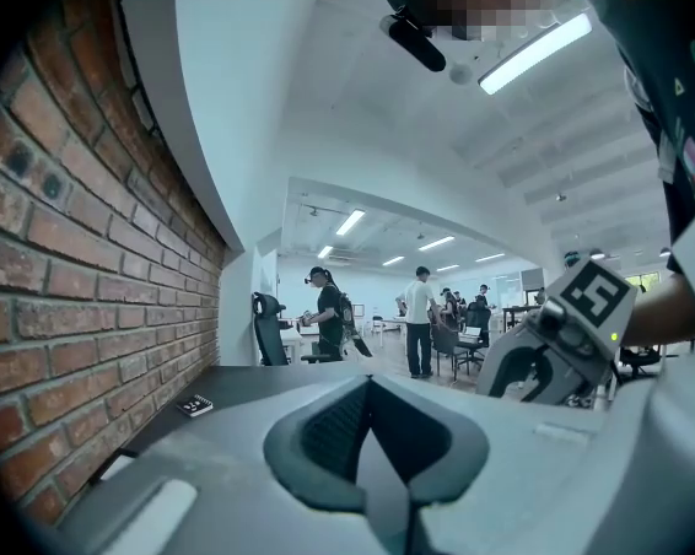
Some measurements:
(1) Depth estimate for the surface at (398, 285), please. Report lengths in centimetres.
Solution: 479.1 cm
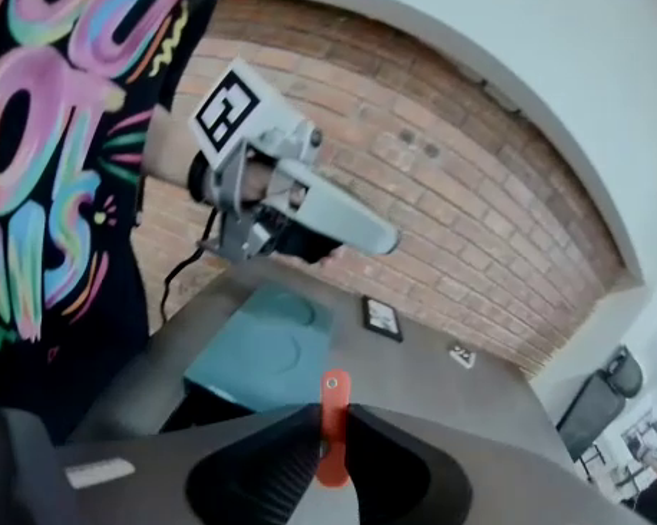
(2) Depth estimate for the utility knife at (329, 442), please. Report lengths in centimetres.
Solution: 8.7 cm
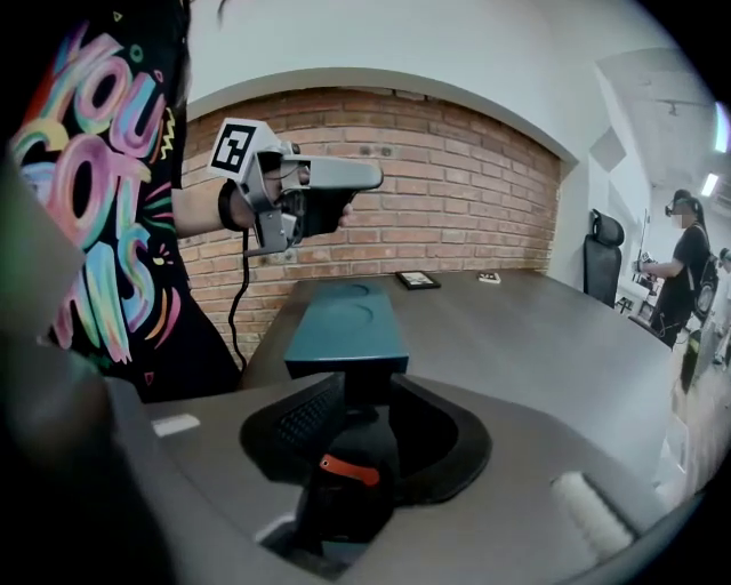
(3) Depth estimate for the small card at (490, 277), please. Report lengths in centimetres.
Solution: 59.2 cm
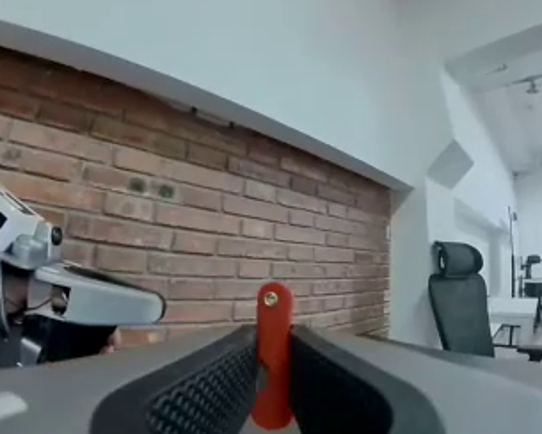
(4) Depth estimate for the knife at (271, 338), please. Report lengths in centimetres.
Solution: 10.6 cm
